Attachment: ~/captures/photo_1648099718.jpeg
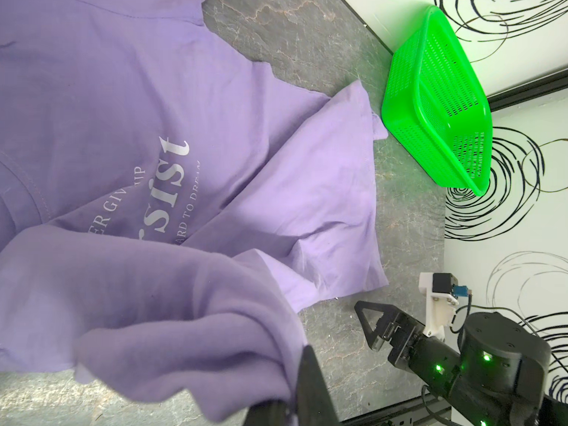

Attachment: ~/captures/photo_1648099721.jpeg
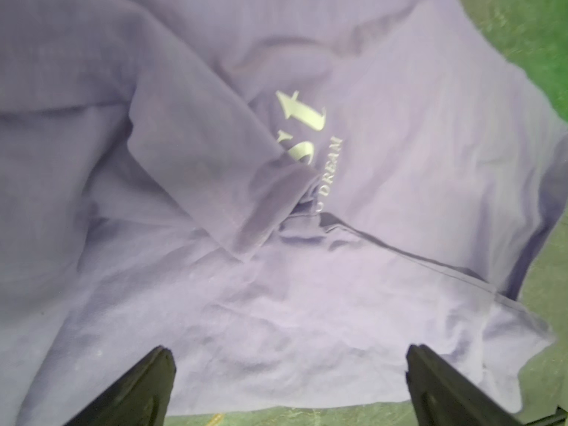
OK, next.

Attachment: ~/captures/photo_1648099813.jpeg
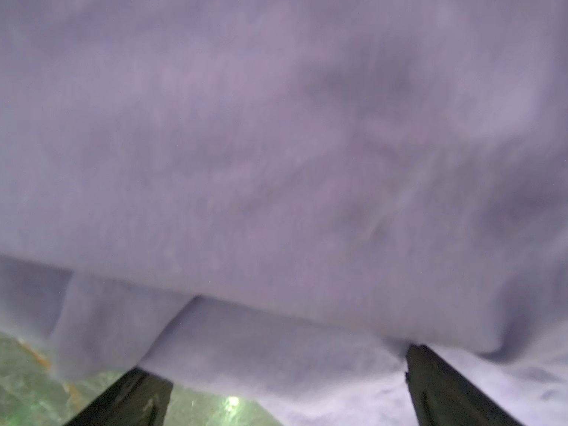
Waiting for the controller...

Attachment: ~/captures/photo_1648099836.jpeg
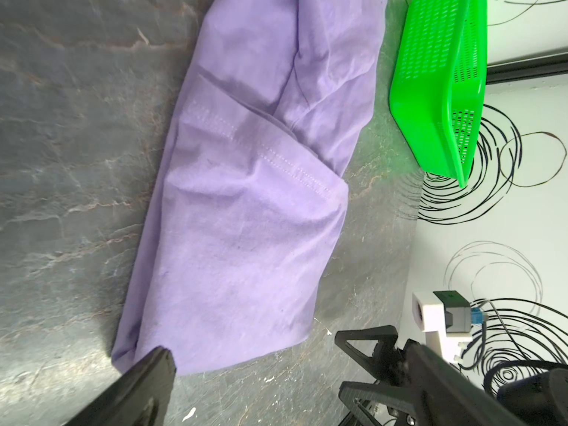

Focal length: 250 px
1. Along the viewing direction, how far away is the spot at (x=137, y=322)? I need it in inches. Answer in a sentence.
Along the camera's viewing axis, the spot at (x=137, y=322) is 6.3 in out.
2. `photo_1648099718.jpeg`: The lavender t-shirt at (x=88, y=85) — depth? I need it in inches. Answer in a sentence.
Measured from the camera, the lavender t-shirt at (x=88, y=85) is 9.7 in away.
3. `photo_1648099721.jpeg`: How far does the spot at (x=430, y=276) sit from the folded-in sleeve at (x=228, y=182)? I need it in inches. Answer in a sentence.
In the real scene, the folded-in sleeve at (x=228, y=182) and the spot at (x=430, y=276) are separated by 9.1 in, point to point.
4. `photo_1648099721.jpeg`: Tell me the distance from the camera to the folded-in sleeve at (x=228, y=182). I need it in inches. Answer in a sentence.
The folded-in sleeve at (x=228, y=182) lies at roughly 6.5 in from the camera.
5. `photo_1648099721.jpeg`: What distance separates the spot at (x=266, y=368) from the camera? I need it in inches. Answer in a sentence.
The camera sees the spot at (x=266, y=368) at a depth of 7.6 in.
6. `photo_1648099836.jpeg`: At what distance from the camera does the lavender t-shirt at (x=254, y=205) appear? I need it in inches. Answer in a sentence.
The lavender t-shirt at (x=254, y=205) has a depth from the camera of 7.5 in.
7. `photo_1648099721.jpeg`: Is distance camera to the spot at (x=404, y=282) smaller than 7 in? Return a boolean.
False
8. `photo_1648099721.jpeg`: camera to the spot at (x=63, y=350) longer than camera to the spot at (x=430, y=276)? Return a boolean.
False
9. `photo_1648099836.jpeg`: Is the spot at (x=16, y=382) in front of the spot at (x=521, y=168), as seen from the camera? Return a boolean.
True
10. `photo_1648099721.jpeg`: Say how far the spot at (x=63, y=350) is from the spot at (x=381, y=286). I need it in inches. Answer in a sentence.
As the crow flies, the spot at (x=63, y=350) to the spot at (x=381, y=286) is 9.2 in.
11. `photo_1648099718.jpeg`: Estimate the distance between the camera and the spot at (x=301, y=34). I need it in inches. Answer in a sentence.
The camera sees the spot at (x=301, y=34) at a depth of 16.4 in.
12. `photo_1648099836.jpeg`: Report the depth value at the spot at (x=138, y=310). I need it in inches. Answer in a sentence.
Looking through the camera, the spot at (x=138, y=310) is about 6.3 in away.
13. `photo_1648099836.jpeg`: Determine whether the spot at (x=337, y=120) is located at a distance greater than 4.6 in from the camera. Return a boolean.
True
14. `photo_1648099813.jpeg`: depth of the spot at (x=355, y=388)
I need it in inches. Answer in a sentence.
Looking through the camera, the spot at (x=355, y=388) is about 3.9 in away.
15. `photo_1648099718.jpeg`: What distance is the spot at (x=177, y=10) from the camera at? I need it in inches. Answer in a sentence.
Relative to the camera, the spot at (x=177, y=10) sits at a depth of 11.8 in.
